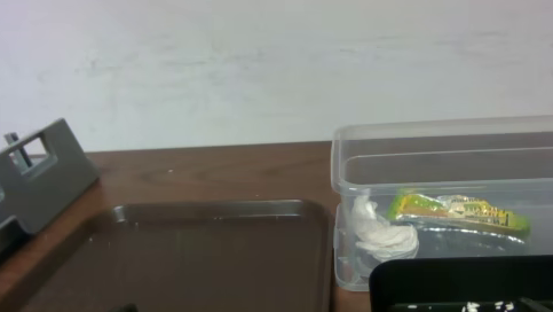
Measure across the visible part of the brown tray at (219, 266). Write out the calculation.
True span: about 30.3 cm
Edges: (1, 303), (329, 303)
Span in pixels = 329 - 1 = 328 px
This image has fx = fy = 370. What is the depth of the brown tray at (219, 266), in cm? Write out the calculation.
Distance = focal length * true span / span in pixels = 370 * 30.3 / 328 = 34.2 cm
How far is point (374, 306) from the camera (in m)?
0.291
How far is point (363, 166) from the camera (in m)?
0.390
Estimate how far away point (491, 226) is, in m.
0.351
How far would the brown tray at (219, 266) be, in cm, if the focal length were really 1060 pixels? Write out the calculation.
Distance = focal length * true span / span in pixels = 1060 * 30.3 / 328 = 97.9 cm
